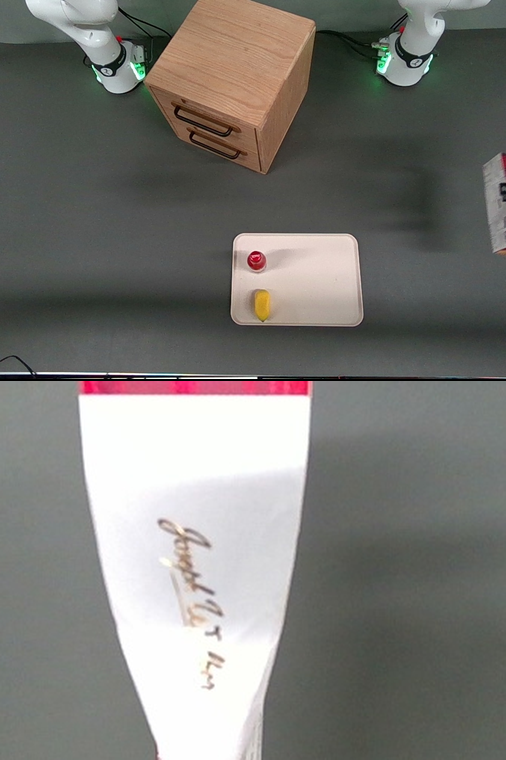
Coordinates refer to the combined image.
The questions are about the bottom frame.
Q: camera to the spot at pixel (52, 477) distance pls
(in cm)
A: 38.6 cm.
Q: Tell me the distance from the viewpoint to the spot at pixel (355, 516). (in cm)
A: 39.0 cm.
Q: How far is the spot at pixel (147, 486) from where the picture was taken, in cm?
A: 10.6 cm.
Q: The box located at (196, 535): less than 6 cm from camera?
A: Nope.
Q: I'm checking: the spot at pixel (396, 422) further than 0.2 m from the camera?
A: Yep.
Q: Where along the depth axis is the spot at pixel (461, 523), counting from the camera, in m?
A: 0.390 m.
